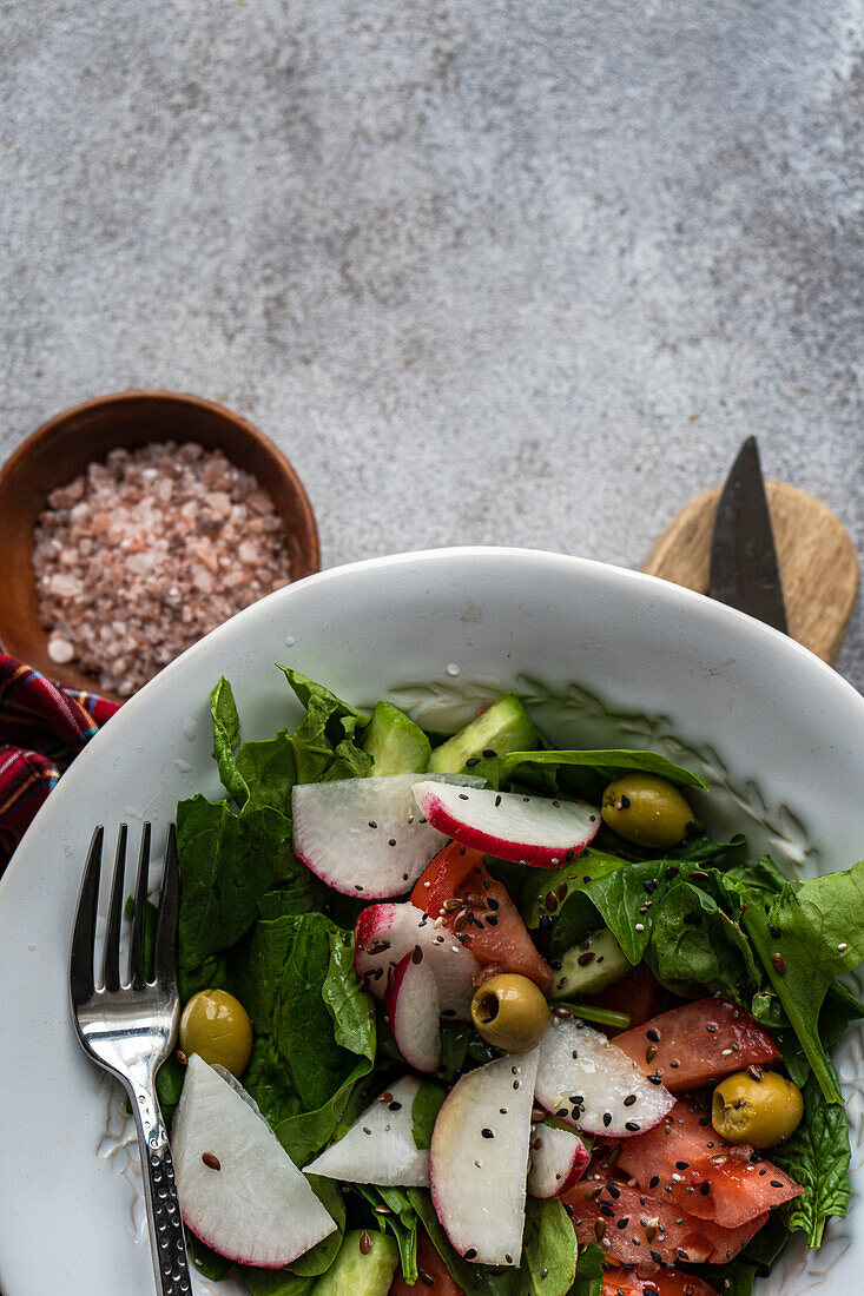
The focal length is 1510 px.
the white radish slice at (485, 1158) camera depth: 14.1 inches
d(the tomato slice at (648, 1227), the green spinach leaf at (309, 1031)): 3.7 inches
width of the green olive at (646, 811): 0.7 inches
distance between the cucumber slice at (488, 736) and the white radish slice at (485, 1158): 3.9 inches
